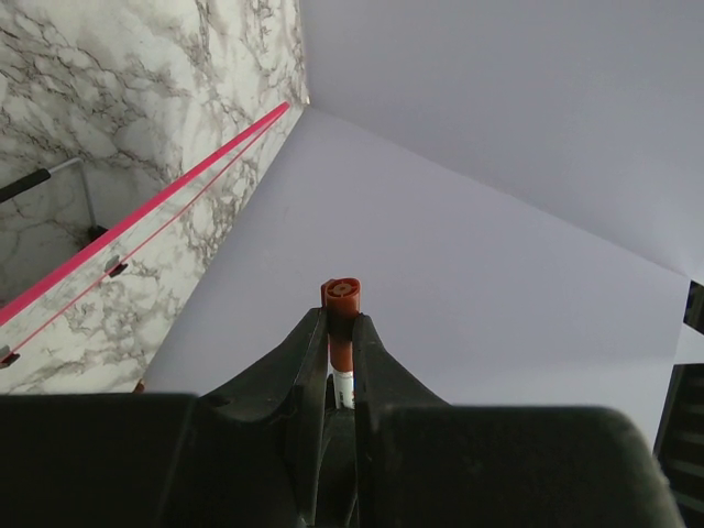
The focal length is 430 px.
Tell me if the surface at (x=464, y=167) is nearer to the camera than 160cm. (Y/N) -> Y
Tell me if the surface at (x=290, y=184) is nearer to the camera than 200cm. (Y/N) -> Y
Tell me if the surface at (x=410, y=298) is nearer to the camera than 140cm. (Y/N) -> Y
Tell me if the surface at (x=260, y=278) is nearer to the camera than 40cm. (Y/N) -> N
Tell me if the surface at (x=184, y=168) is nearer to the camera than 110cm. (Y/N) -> Y
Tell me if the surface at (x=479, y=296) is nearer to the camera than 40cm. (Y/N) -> N
